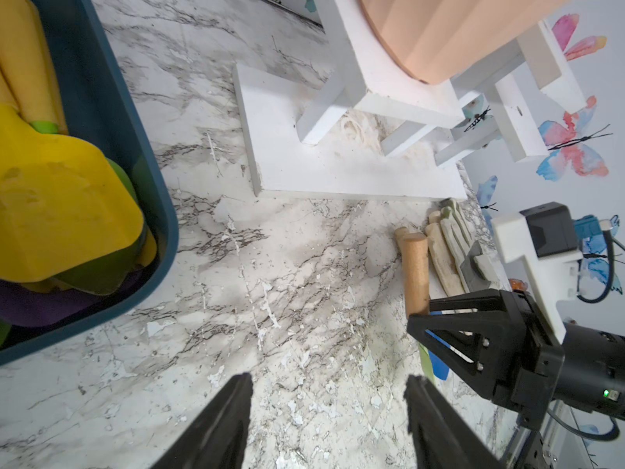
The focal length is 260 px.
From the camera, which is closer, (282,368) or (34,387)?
(34,387)

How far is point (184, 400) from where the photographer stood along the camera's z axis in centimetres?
20.2

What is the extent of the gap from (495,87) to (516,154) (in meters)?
0.096

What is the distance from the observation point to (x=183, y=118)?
0.272 metres

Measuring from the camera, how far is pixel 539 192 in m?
0.585

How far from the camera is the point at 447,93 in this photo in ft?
0.802

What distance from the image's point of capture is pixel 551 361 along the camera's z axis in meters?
0.154

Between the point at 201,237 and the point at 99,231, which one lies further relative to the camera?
the point at 201,237

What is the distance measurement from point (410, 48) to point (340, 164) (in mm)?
181

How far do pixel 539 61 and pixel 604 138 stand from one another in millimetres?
488

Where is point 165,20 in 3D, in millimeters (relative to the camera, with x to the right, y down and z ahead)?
(-156, -215, 296)

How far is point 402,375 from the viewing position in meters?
0.324

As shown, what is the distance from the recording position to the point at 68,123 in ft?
0.705

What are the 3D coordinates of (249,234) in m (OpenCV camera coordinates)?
(-0.063, 0.000, 0.271)

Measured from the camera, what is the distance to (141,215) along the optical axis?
17.7 cm

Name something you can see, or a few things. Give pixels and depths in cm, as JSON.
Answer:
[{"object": "green shovel", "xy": [415, 268], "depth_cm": 21.9}, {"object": "storage box", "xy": [104, 81], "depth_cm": 19.6}, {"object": "glove", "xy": [452, 243], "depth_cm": 44.7}, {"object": "yellow shovel", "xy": [42, 204], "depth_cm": 16.7}]

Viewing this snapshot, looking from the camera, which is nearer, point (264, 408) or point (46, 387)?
point (46, 387)

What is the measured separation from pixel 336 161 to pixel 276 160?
92mm
